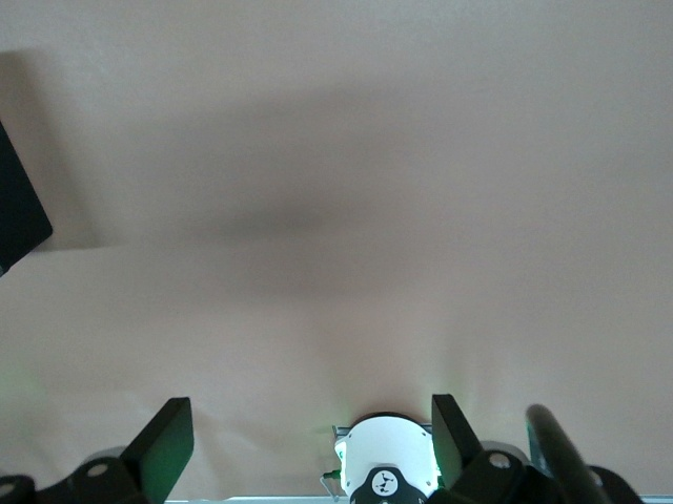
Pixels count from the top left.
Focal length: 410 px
- the box at pixel [16, 210] distance from viewpoint: 50.5 cm
- lens-to-pixel [493, 47] distance: 41.3 cm
- measured distance the box at pixel [16, 210] to pixel [259, 414]: 47.9 cm
- pixel [259, 414] or pixel [544, 83] farther away: pixel [259, 414]
- Euclidean distance pixel [57, 221] to pixel [537, 184]: 63.4 cm
- Distance (pixel [181, 49], pixel [44, 238]): 32.7 cm
